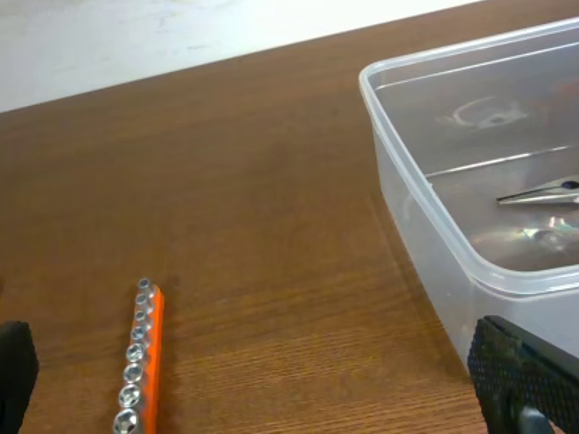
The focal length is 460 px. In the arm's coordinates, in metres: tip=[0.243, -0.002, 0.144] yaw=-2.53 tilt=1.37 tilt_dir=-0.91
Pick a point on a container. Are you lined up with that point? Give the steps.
Container: at (507, 110)
Going straight down, the gripper lands: below the image
Error right in the image ≈ 0.157 m
Error up in the image ≈ 0.229 m
Image right, in the arm's axes = (cos(yaw), sin(yaw)) = (cos(-2.53), sin(-2.53)) = (-0.819, -0.574)
Image up, in the arm's axes = (-sin(yaw), cos(yaw)) = (0.574, -0.819)
Move = error right * image right + error up * image up = 0.157 * (-0.819, -0.574) + 0.229 * (0.574, -0.819) = (0.003, -0.278) m
Target = tip + move = (0.243, -0.002) + (0.003, -0.278) = (0.246, -0.280) m
Distance to move = sqrt(0.003^2 + (-0.278)^2) = 0.278 m
Lined up (within 0.02 m)? 0.278 >= 0.02, so no
